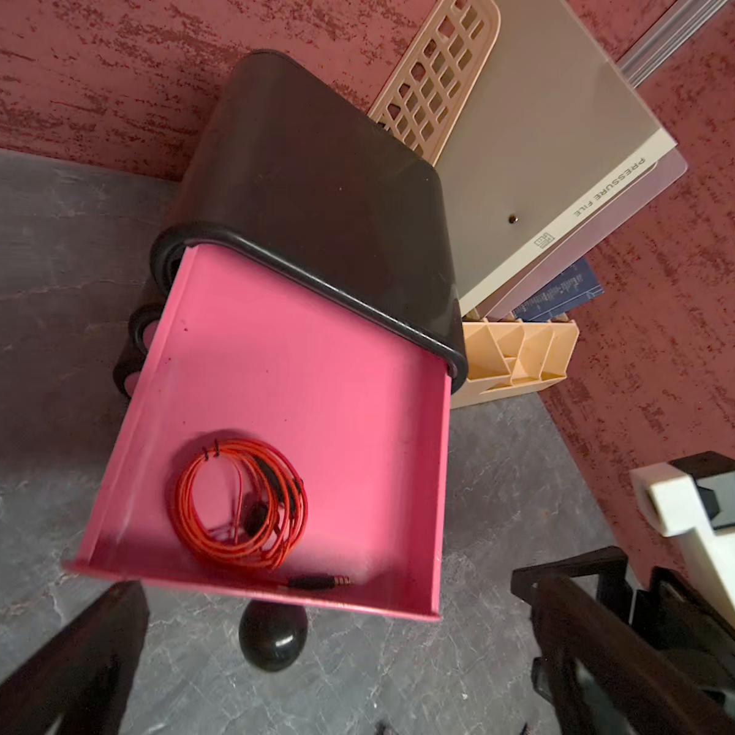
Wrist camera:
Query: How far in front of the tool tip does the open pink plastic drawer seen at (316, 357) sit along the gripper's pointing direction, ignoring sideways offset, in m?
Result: 0.166
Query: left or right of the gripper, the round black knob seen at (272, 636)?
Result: left
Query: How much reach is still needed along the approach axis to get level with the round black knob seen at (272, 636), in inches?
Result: 1.8
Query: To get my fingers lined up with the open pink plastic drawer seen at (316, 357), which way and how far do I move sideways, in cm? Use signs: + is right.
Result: -1.5
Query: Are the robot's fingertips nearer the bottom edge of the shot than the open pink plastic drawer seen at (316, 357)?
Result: yes
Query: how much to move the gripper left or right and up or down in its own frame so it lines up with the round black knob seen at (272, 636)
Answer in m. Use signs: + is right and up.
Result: -0.029, -0.086
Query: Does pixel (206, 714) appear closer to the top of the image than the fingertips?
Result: no
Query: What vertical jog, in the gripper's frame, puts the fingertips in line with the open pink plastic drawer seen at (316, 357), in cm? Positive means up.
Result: -2.3
